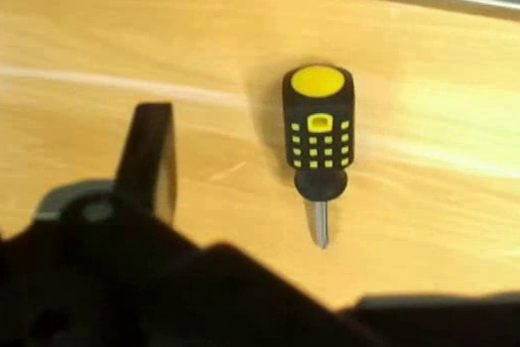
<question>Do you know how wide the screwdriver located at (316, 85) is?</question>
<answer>roughly 3.0 cm</answer>
